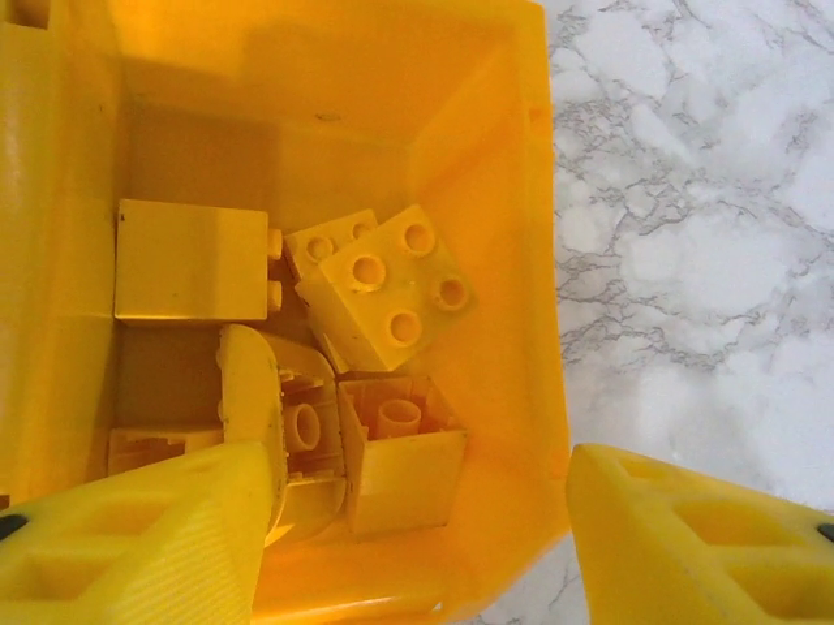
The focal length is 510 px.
Q: the yellow lego located at (392,289), width
No need to be exact.
A: 0.04 metres
Q: In terms of depth, which comes first from the camera: the yellow lego located at (392,289) or the yellow bin located at (308,113)?
A: The yellow lego
